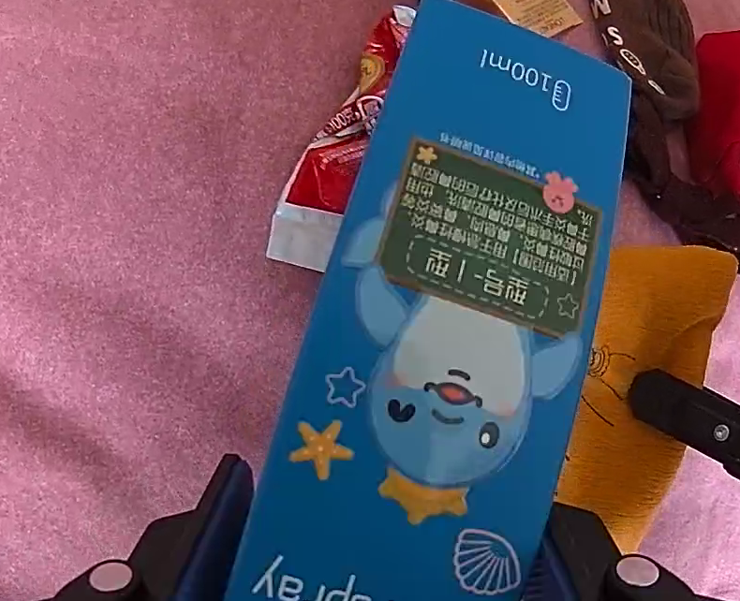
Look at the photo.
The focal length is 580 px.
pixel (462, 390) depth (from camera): 9.0 cm.
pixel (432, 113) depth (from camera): 10.0 cm.
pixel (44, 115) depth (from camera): 17.5 cm.
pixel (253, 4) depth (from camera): 20.2 cm.
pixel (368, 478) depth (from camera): 8.6 cm.
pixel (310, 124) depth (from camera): 20.6 cm.
